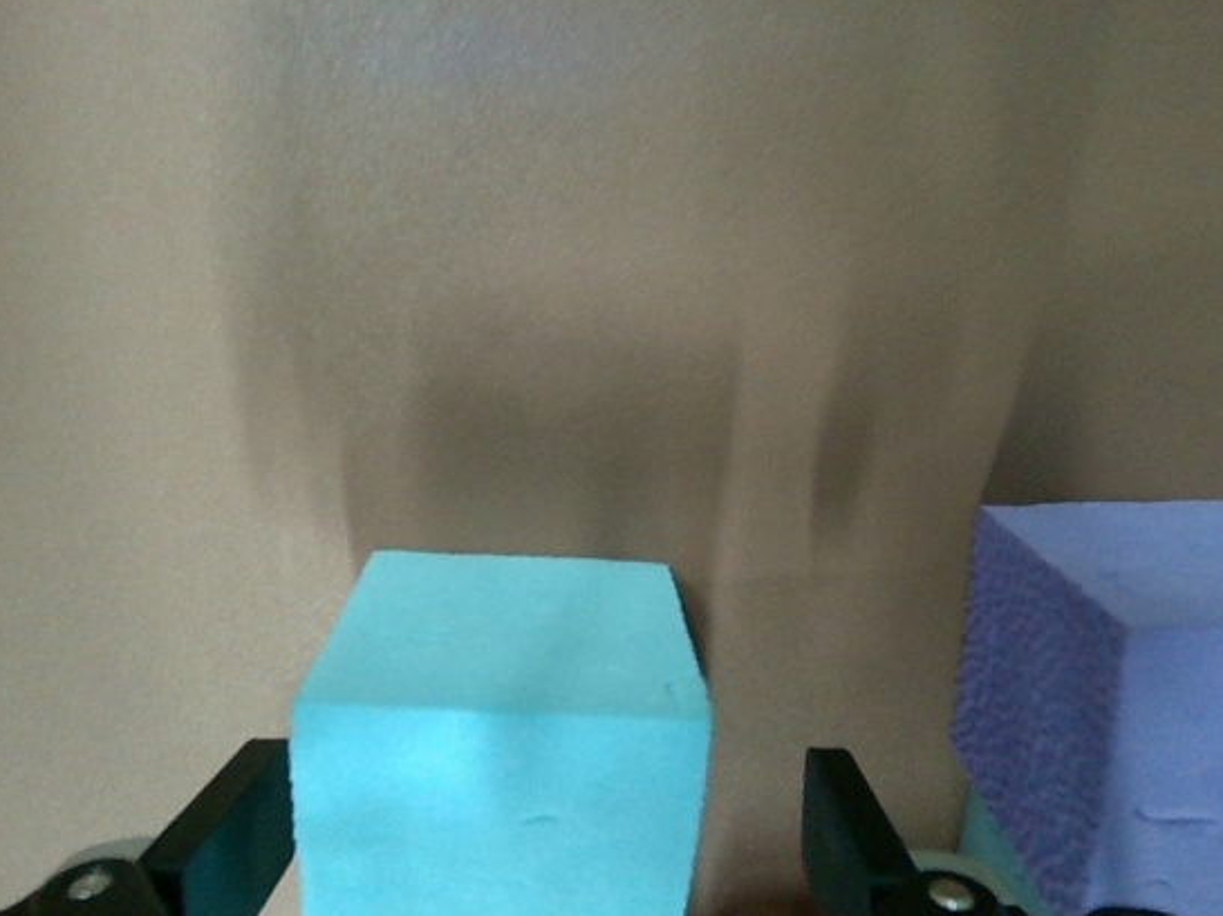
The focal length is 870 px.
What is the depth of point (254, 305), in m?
0.16
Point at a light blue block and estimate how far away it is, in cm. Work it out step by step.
Pixel: (505, 717)
Edge pixels: (292, 771), (704, 771)
Span in pixels = 704 - 292 = 412 px
True span ≈ 5.9 cm
Distance from the camera = focal length · true span / span in pixels = 870 · 5.9 / 412 = 12.5 cm
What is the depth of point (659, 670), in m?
0.14
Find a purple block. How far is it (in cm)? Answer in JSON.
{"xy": [1132, 728], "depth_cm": 12.7}
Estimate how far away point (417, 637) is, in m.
0.14
